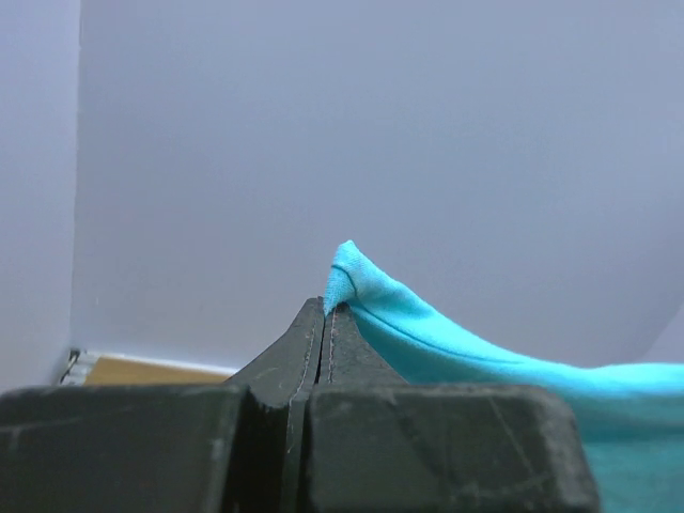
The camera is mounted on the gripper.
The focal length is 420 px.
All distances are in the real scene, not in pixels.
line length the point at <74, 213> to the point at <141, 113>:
7.6 in
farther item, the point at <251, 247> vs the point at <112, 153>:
the point at <251, 247>
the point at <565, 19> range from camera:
24.3 in
